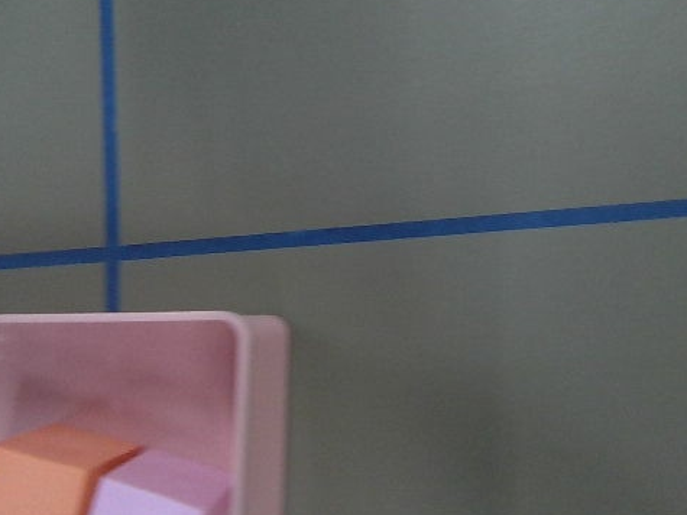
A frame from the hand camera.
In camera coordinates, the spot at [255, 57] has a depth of 42.3 centimetres.
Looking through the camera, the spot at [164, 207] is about 43.5 centimetres away.
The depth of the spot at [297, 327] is 41.5 centimetres.
